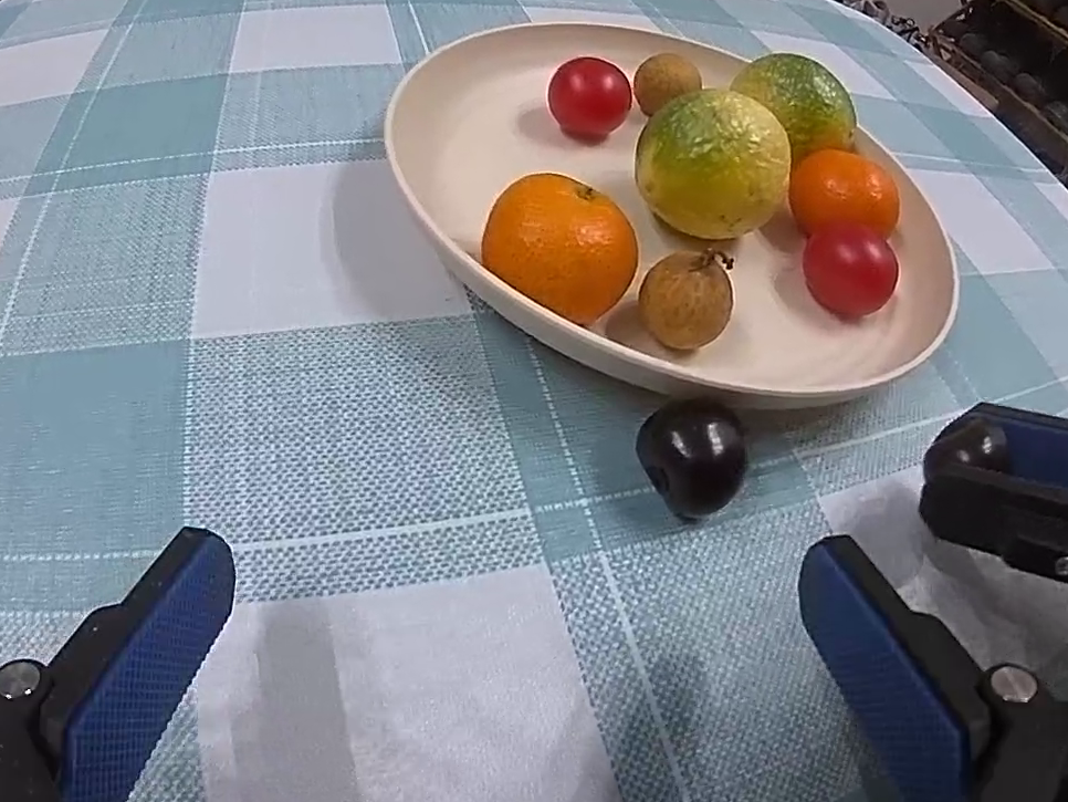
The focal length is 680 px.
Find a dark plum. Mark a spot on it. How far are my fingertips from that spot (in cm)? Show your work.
Where the fingertips would meet: at (514, 515), depth ≈ 13.1 cm
Dark plum: at (691, 459), depth ≈ 17.7 cm
Forward = object depth - fingertip depth = 17.7 - 13.1 = 4.6 cm
Right of the fingertips ≈ 4.8 cm
Down from the fingertips ≈ -0.2 cm
Straight-line distance = sqrt(forward^2 + right^2 + down^2) = sqrt(4.6^2 + 4.8^2 + (-0.2)^2) = 6.7 cm
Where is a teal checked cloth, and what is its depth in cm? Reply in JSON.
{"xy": [92, 266], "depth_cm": 21.9}
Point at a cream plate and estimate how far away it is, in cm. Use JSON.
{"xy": [446, 133], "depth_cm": 28.3}
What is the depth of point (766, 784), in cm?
13.9
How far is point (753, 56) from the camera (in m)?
0.436
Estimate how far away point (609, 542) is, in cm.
18.3
